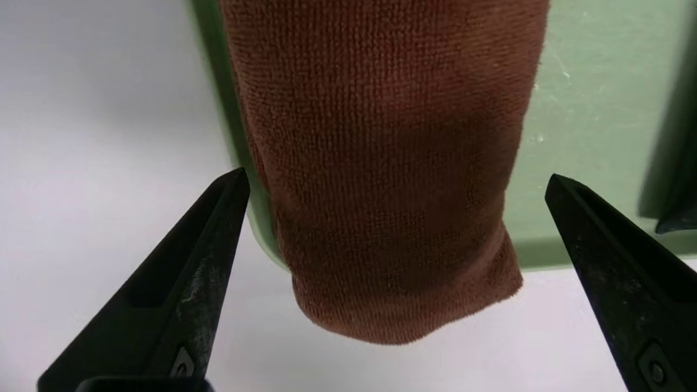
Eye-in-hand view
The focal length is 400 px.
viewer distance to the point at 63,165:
0.162 metres
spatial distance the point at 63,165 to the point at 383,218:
0.138 metres
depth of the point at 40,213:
0.174 metres
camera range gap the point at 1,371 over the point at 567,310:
0.034 metres
